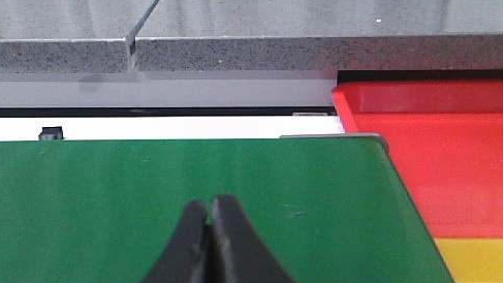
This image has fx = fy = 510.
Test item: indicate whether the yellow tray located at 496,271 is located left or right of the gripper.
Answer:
Right.
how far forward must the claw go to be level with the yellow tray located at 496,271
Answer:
Approx. 0.177 m.
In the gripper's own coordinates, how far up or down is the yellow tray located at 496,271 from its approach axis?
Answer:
Down: 0.151 m.
